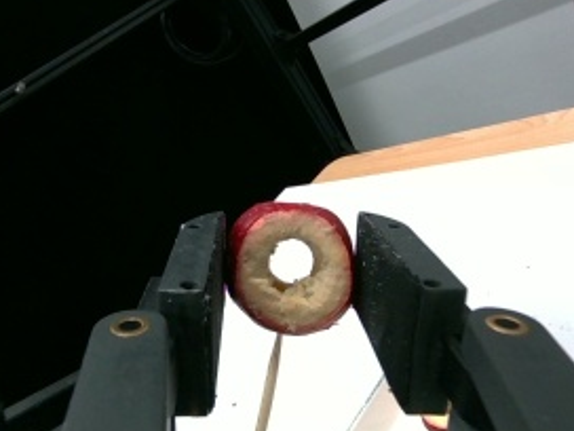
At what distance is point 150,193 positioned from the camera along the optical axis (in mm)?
1200

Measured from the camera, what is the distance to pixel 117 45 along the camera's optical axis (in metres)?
1.16

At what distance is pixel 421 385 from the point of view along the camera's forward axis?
3.04 inches

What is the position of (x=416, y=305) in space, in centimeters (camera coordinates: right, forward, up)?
(2.0, 7.4, -1.4)

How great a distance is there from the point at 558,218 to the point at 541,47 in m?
1.22

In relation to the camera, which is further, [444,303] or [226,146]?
[226,146]

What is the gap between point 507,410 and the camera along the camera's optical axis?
0.182ft

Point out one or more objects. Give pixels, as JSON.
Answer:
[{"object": "cored red fruit ring", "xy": [292, 288]}]

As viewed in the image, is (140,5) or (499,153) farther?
(140,5)

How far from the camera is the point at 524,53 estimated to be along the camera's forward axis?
4.417 ft

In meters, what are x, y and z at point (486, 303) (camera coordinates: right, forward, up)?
(0.118, 0.282, -0.052)

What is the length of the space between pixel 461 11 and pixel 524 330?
1527mm

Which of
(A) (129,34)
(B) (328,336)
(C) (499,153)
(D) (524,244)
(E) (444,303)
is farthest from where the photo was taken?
(A) (129,34)

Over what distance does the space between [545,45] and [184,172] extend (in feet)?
3.43

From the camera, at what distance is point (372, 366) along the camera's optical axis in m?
0.29

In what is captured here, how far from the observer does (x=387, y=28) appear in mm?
1538

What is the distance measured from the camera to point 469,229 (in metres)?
0.35
